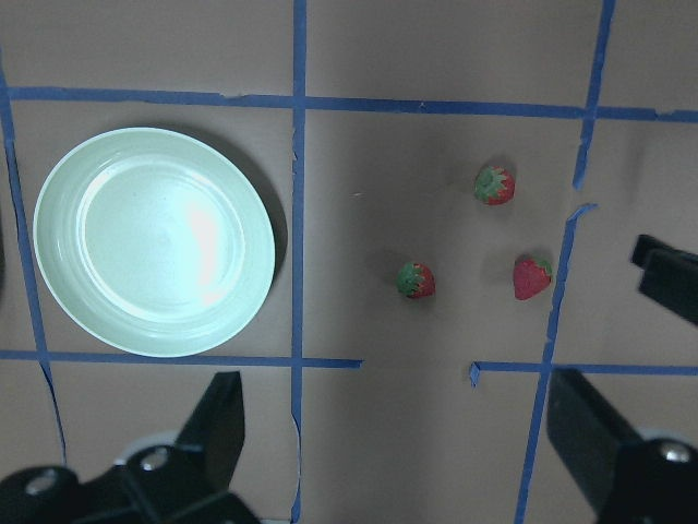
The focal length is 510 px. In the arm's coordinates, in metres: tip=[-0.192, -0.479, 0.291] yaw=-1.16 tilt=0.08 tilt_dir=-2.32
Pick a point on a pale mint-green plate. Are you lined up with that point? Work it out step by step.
Pale mint-green plate: pixel (154, 240)
Going straight down, the gripper lands at: (367, 210)
Offset right in the picture ≈ -0.183 m
Offset up in the picture ≈ -0.020 m
Picture right, in the arm's axes = (cos(yaw), sin(yaw)) = (cos(-1.16), sin(-1.16)) = (0.399, -0.917)
Picture up, in the arm's axes = (-sin(yaw), cos(yaw)) = (0.917, 0.399)
Move = offset right × picture right + offset up × picture up = -0.183 × (0.399, -0.917) + (-0.020) × (0.917, 0.399) = (-0.091, 0.160) m
New position = tip + move = (-0.192, -0.479) + (-0.091, 0.160) = (-0.283, -0.319) m
Length of the move = √((-0.091)² + 0.160²) = 0.184 m
Lined up (within 0.02 m)? 0.184 ≥ 0.02, so no
